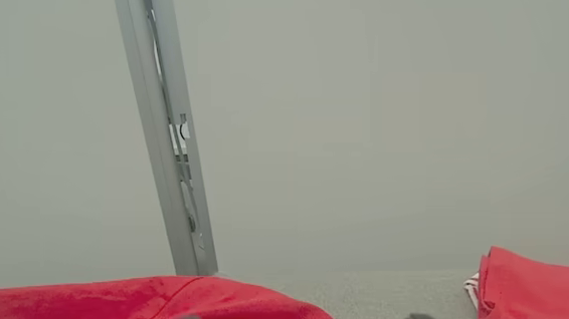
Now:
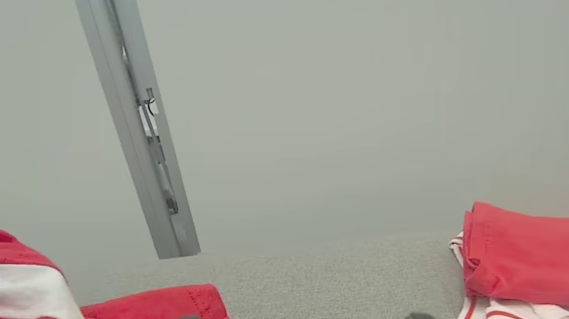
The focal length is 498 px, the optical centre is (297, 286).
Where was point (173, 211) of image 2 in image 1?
[193, 229]
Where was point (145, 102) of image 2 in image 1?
[176, 123]
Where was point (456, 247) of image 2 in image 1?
[471, 288]
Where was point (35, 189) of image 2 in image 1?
[64, 200]
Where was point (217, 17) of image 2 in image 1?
[253, 51]
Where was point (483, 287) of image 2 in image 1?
out of view
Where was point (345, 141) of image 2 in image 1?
[366, 176]
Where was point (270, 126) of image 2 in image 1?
[295, 157]
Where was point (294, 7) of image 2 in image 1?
[326, 47]
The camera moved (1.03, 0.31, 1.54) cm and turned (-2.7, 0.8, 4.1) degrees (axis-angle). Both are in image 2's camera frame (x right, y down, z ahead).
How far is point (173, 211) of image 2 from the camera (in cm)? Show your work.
In image 1: (193, 229)
Lens distortion: small
With the camera's turn undone = (193, 229) rotated by (2.7, -0.8, -4.1) degrees = (180, 213)
Disparity in x = 180 - 173 = 7 px, too small to triangulate
Depth ≈ 79.6 cm
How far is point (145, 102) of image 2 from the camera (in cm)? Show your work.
In image 1: (176, 123)
Lens distortion: small
With the camera's turn undone = (176, 123) rotated by (2.7, -0.8, -4.1) degrees = (154, 106)
Disparity in x = 154 - 145 = 9 px, too small to triangulate
Depth ≈ 70.9 cm
